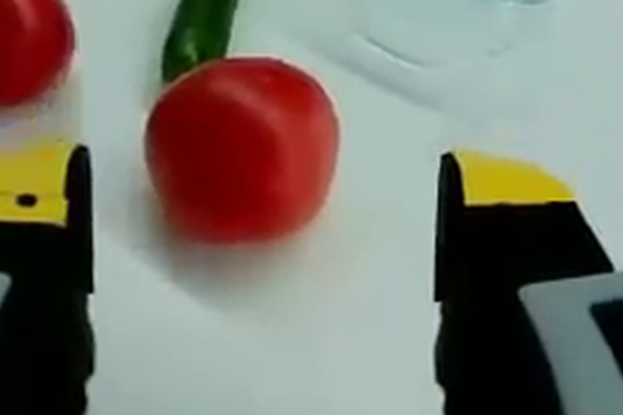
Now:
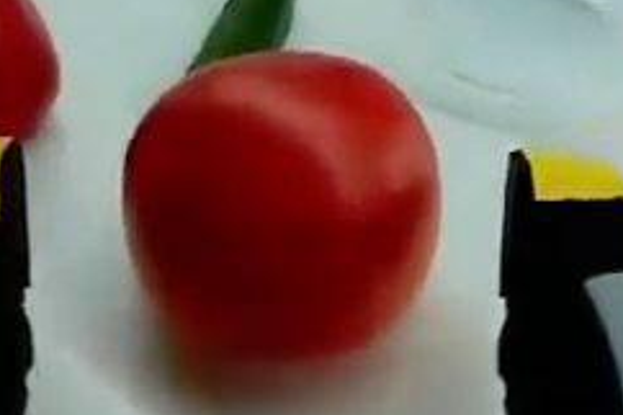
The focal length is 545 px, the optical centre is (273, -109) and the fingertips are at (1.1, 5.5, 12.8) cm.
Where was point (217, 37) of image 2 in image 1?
[189, 5]
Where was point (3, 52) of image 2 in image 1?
[39, 33]
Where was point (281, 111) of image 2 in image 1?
[251, 111]
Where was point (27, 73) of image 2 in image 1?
[55, 43]
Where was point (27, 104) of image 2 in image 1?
[54, 64]
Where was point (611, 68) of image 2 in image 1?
[502, 53]
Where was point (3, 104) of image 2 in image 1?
[38, 66]
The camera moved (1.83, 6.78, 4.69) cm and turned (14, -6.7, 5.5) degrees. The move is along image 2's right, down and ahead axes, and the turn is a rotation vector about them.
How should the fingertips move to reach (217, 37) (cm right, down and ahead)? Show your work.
Same point in image 1: (189, 5)
Lens distortion: small
Corrected for the turn = (189, 5) rotated by (-14, 6.7, -5.5) degrees = (268, 158)
Parallax in y = 158 − 37 = 121 px
Pixels from centre = 158 − (-109) = 267 px
Depth = (focal length × move down − pixels from centre × move ahead) ÷ parallax = (545 × 6.78 − 267 × 4.69) ÷ 121 = (3695.1 − 1252.23) ÷ 121 = 2442.87 ÷ 121 = 20.2 cm
Right of the camera ≈ -2.1 cm
Down from the camera ≈ 5.6 cm
From the fingertips = (right, down, depth) − fingertips = (-2.1, 5.6, 20.2) − (1.1, 5.5, 12.8) = (-3.2, 0.1, 7.4) cm
Between the fingers? no
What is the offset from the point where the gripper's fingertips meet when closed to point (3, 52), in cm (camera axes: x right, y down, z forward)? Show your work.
Same point in image 1: (39, 33)
Lens distortion: large, but it mostly cancels out here
Corrected for the turn = (39, 33) rotated by (-14, 6.7, -5.5) degrees = (113, 199)
Parallax in y = 199 − 52 = 147 px
Pixels from centre = 199 − (-109) = 308 px
Depth = (focal length × move down − pixels from centre × move ahead) ÷ parallax = (545 × 6.78 − 308 × 4.69) ÷ 147 = (3695.1 − 1444.52) ÷ 147 = 2250.58 ÷ 147 = 15.3 cm
Right of the camera ≈ -8.6 cm
Down from the camera ≈ 5.2 cm
From the fingertips = (right, down, depth) − fingertips = (-8.6, 5.2, 15.3) − (1.1, 5.5, 12.8) = (-9.7, -0.3, 2.5) cm
Between the fingers? no
